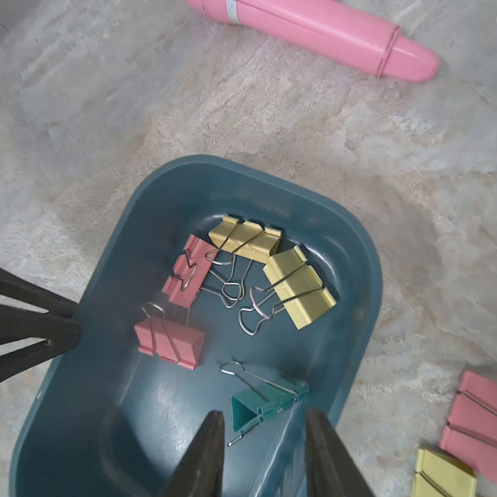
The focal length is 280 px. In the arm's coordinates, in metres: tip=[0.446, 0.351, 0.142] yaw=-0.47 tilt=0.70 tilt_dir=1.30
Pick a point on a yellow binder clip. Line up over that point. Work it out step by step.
Yellow binder clip: at (443, 477)
Going straight down, the gripper lands at: (290, 373)
Gap right in the image ≈ 0.093 m
Gap up in the image ≈ -0.051 m
Image right, in the arm's axes = (cos(yaw), sin(yaw)) = (cos(-0.47), sin(-0.47)) = (0.892, -0.453)
Image up, in the arm's axes = (-sin(yaw), cos(yaw)) = (0.453, 0.892)
Move = gap right × image right + gap up × image up = 0.093 × (0.892, -0.453) + (-0.051) × (0.453, 0.892) = (0.060, -0.088) m
New position = tip + move = (0.446, 0.351) + (0.060, -0.088) = (0.506, 0.263) m
Length of the move = √(0.060² + (-0.088)²) = 0.107 m
Already lined up (within 0.02 m)? 0.107 ≥ 0.02, so no
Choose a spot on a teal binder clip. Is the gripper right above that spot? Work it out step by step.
Teal binder clip: at (264, 401)
Going straight down, the gripper lands at: (290, 373)
Gap right in the image ≈ -0.013 m
Gap up in the image ≈ -0.010 m
Image right, in the arm's axes = (cos(yaw), sin(yaw)) = (cos(-0.47), sin(-0.47)) = (0.892, -0.453)
Image up, in the arm's axes = (-sin(yaw), cos(yaw)) = (0.453, 0.892)
Move = gap right × image right + gap up × image up = -0.013 × (0.892, -0.453) + (-0.010) × (0.453, 0.892) = (-0.016, -0.003) m
New position = tip + move = (0.446, 0.351) + (-0.016, -0.003) = (0.430, 0.348) m
Length of the move = √((-0.016)² + (-0.003)²) = 0.016 m
Lined up (within 0.02 m)? 0.016 < 0.02, so yes
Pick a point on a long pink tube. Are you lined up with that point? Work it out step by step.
Long pink tube: at (324, 26)
Going straight down, the gripper lands at: (290, 373)
Gap right in the image ≈ 0.031 m
Gap up in the image ≈ 0.244 m
Image right, in the arm's axes = (cos(yaw), sin(yaw)) = (cos(-0.47), sin(-0.47)) = (0.892, -0.453)
Image up, in the arm's axes = (-sin(yaw), cos(yaw)) = (0.453, 0.892)
Move = gap right × image right + gap up × image up = 0.031 × (0.892, -0.453) + 0.244 × (0.453, 0.892) = (0.138, 0.204) m
New position = tip + move = (0.446, 0.351) + (0.138, 0.204) = (0.584, 0.555) m
Length of the move = √(0.138² + 0.204²) = 0.246 m
Lined up (within 0.02 m)? 0.246 ≥ 0.02, so no
